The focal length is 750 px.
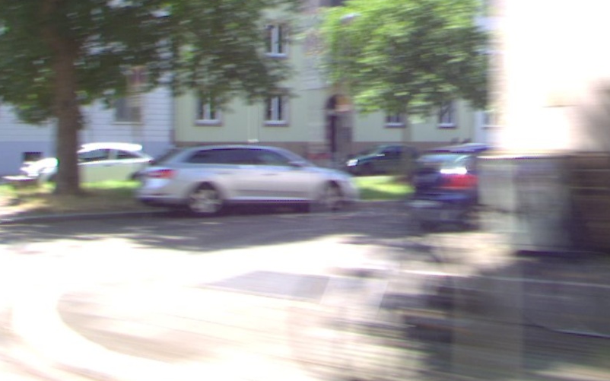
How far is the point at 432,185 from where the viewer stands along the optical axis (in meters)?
11.8

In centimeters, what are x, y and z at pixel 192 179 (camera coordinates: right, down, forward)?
(-219, -22, 1534)

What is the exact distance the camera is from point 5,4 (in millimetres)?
14993

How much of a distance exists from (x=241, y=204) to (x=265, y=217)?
993 millimetres

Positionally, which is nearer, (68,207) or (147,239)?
(147,239)

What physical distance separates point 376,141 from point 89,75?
23.3 metres

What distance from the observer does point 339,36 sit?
936 inches

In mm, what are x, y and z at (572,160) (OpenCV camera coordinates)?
(3043, -317, 8192)

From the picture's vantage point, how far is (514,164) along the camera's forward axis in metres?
8.06

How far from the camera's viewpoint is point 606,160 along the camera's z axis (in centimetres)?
793

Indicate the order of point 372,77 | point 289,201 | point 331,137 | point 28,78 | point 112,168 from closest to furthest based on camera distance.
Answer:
point 289,201 < point 28,78 < point 372,77 < point 112,168 < point 331,137

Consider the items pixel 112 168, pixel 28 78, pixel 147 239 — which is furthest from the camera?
pixel 112 168

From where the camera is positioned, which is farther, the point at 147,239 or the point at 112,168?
the point at 112,168

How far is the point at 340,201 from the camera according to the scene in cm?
1664

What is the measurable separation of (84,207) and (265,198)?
3.98m

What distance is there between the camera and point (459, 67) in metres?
22.0

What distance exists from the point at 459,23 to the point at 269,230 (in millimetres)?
11403

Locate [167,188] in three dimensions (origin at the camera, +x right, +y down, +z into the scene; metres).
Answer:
(-2.66, -0.07, 15.21)

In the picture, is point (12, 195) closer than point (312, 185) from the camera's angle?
No

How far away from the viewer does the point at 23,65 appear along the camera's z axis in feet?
55.8

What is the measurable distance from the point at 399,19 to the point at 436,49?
1.48 m

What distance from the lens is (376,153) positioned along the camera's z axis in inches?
1396

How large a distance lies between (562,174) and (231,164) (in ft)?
29.0
